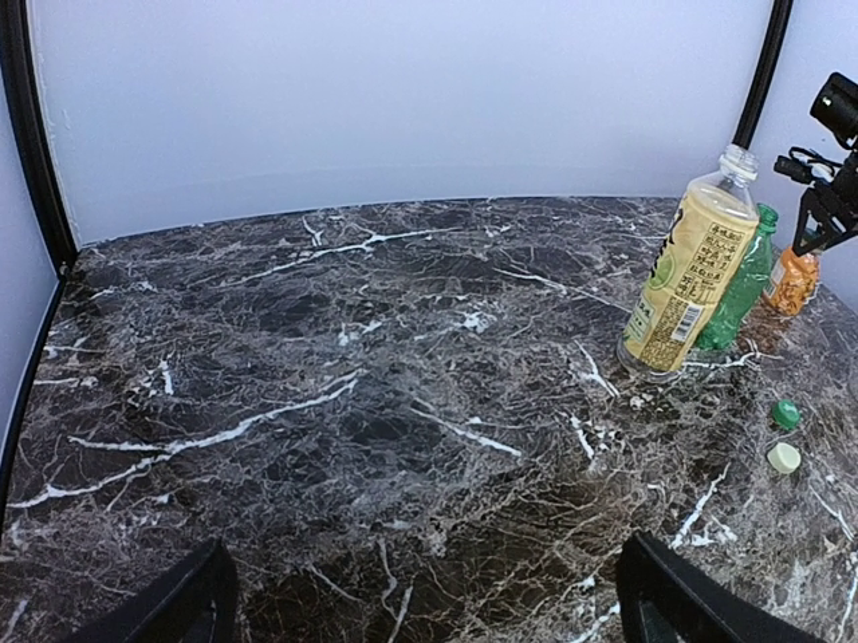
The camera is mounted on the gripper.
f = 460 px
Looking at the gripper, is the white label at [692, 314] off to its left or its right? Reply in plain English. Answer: To reach the white label at [692, 314], the hand has to go right.
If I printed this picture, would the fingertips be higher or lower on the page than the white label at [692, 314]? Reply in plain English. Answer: The fingertips are lower in the picture.
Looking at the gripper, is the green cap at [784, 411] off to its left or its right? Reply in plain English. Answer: To reach the green cap at [784, 411], the hand has to go right.
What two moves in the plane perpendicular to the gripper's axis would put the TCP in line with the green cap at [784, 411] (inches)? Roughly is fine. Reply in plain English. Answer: The in-plane displacement from the gripper axis to the green cap at [784, 411] amounts to 14 in right and 5 in down.
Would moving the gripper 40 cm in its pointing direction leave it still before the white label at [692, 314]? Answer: No.
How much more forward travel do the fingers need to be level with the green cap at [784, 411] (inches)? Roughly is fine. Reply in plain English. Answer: The forward distance from the fingertips along the tool axis to the green cap at [784, 411] is 8 in.
